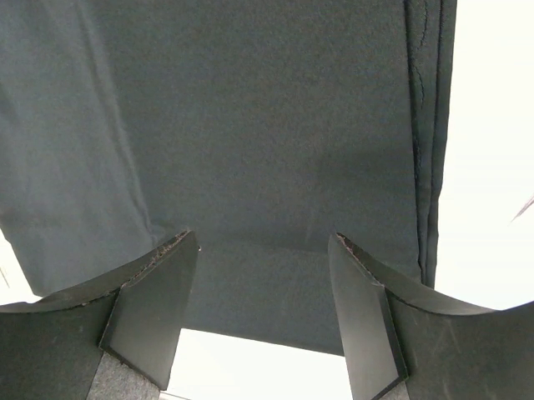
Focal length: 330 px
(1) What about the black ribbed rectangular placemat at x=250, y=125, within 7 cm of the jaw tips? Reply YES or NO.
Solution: NO.
